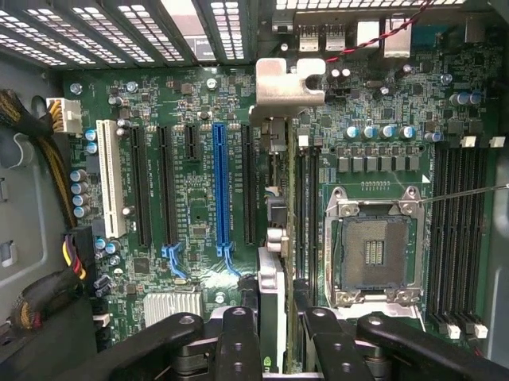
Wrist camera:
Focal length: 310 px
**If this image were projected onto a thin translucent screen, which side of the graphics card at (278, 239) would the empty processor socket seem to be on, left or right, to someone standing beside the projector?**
right

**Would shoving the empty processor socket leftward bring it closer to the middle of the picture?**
yes

